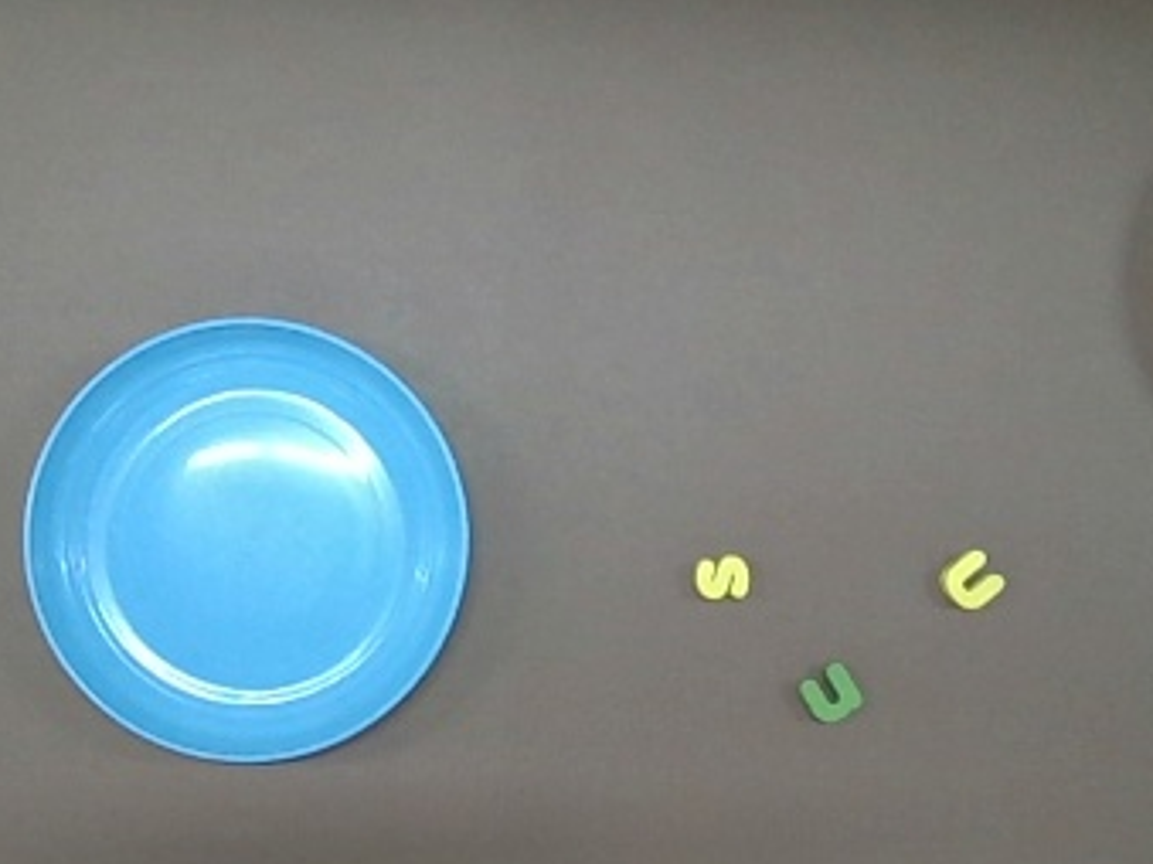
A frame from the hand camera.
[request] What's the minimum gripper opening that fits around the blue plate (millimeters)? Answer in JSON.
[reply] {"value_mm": 197}
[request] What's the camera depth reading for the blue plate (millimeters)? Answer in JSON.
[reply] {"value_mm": 603}
